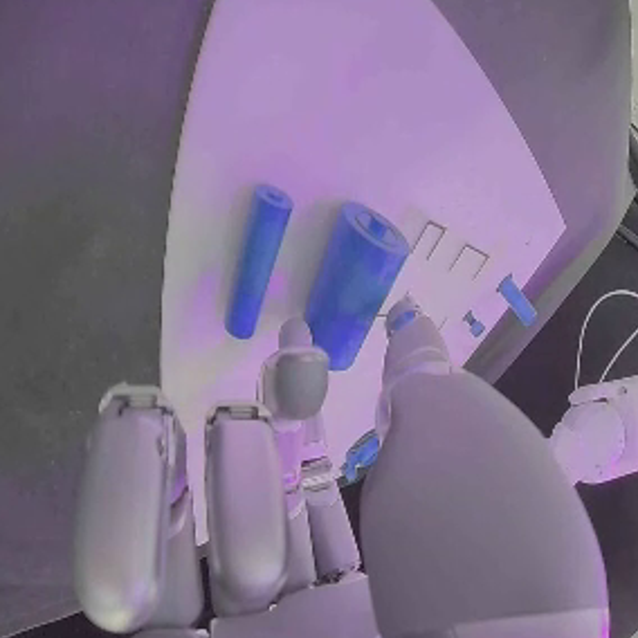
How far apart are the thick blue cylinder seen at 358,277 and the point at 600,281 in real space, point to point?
about 0.773 metres
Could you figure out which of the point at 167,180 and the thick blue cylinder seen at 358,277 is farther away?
the thick blue cylinder seen at 358,277
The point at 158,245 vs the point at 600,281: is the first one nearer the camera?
yep
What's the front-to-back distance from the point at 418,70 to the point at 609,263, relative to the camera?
about 0.405 metres
